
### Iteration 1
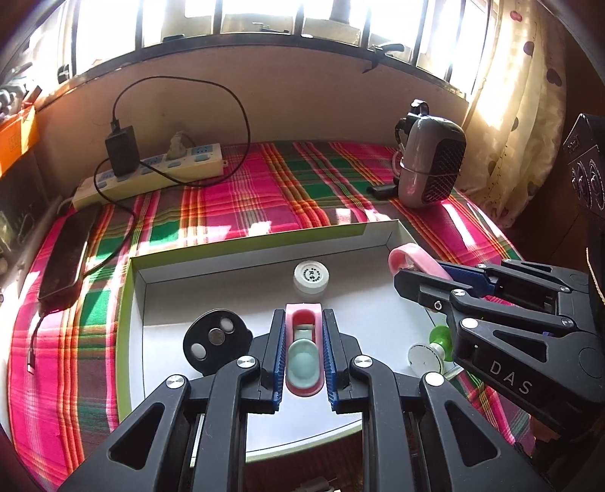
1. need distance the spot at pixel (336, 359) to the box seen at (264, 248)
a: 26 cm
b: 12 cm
b
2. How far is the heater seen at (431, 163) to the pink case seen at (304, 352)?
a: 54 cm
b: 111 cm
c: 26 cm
c

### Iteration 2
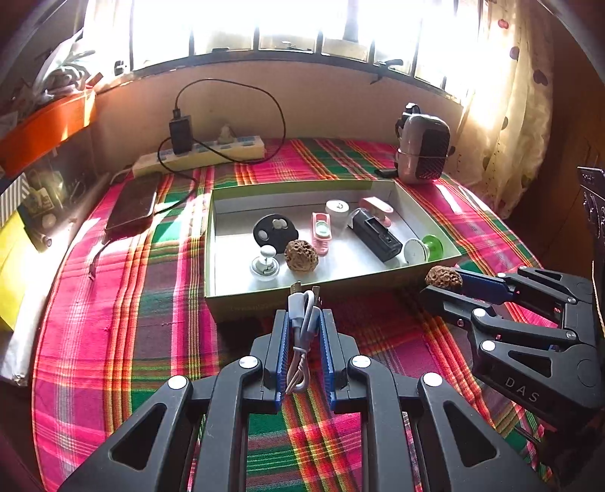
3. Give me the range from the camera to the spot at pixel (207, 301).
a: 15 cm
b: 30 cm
a
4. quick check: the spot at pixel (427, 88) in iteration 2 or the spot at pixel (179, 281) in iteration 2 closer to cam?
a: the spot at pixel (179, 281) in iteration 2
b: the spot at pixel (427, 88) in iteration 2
a

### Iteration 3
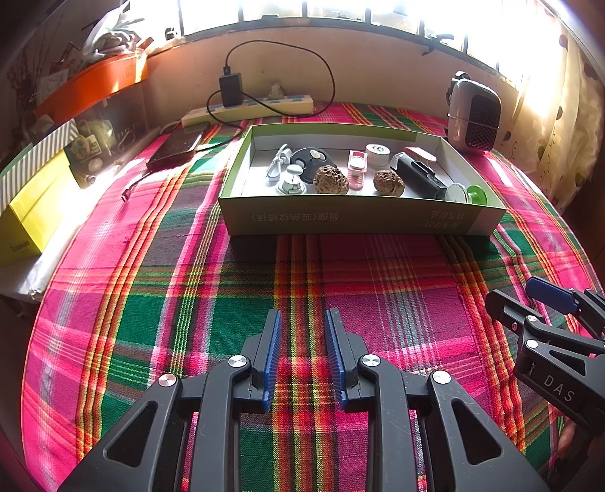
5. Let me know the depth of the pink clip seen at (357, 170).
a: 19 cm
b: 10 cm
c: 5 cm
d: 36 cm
a
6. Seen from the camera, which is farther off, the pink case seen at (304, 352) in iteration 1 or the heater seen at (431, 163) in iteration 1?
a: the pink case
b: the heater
b
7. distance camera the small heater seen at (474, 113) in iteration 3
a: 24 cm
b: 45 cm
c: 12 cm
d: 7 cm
a
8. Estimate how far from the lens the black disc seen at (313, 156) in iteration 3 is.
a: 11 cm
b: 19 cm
b
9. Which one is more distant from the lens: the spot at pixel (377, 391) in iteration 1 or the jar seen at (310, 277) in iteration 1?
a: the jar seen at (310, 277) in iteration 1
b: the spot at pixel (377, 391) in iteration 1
a
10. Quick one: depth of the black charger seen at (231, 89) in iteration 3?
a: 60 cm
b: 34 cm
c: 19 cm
b
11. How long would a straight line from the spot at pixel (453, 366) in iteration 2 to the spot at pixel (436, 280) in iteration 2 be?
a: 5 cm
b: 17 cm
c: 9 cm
c
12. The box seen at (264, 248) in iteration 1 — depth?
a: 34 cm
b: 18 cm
b
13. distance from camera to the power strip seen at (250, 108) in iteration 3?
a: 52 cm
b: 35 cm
b
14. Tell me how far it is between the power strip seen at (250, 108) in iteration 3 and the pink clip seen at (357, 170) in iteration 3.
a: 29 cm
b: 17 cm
a
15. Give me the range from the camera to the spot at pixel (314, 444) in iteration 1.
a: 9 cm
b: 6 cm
a
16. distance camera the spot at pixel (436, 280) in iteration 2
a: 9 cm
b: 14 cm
b
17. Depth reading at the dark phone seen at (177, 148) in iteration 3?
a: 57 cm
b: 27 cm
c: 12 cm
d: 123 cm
b
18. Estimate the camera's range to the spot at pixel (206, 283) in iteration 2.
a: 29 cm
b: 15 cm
b
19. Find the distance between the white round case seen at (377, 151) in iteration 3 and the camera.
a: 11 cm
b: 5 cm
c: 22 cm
c
